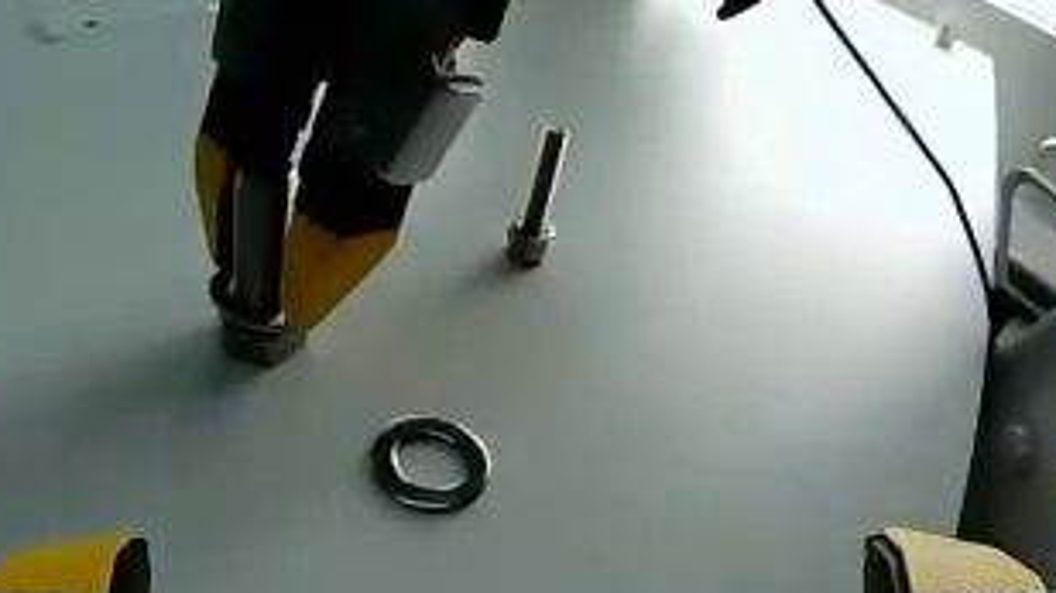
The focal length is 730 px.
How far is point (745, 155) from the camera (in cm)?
49.7
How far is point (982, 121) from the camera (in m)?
0.809
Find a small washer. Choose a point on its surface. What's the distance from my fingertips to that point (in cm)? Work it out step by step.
Where the fingertips would meet: pixel (504, 573), depth ≈ 11.6 cm
Small washer: pixel (433, 430), depth ≈ 22.3 cm
Ahead = object depth − fingertip depth = 22.3 − 11.6 = 10.7 cm
Right of the fingertips ≈ -1.9 cm
Down from the fingertips ≈ 0.3 cm
Total distance = √(ahead² + right² + down²) = √(10.7² + (-1.9)² + 0.3²) = 10.9 cm
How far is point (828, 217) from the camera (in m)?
0.438
